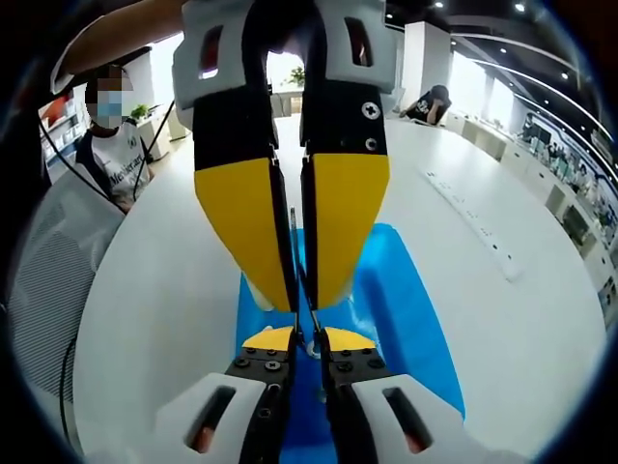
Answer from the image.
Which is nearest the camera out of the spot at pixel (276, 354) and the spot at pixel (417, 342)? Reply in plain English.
The spot at pixel (276, 354), by the look of it.
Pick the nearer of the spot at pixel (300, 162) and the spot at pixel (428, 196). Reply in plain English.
The spot at pixel (428, 196) is closer to the camera.
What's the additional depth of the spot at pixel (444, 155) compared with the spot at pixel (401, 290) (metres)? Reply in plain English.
Close to 0.312 metres.
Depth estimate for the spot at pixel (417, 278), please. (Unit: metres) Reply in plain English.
It's roughly 0.125 metres from the lens.
